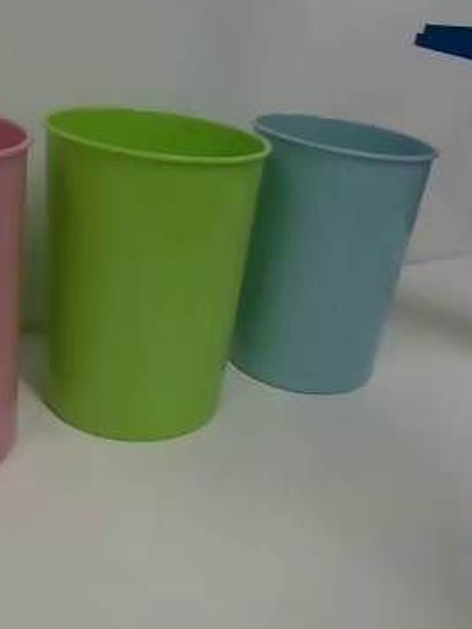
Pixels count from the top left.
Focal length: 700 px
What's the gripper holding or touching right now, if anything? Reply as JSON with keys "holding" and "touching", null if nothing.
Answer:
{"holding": null, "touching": null}
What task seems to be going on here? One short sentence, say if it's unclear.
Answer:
It's unclear from this frame, but it may involve sorting or dropping things into the colored bins.
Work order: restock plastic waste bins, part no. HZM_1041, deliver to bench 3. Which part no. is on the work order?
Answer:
HZM_1041
Need depth of the spot at (x=234, y=442) from the camera. [mm] Leave out the unit.
Answer:
521
Is the spot at (x=133, y=147) nearer than 200 millimetres to the camera or not?
Answer:
no
Camera-to-light blue bin located at (x=327, y=274) range (mm)? Leave out the unit.
Answer:
548
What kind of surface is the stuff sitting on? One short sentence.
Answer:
It's sitting on a plain white surface.
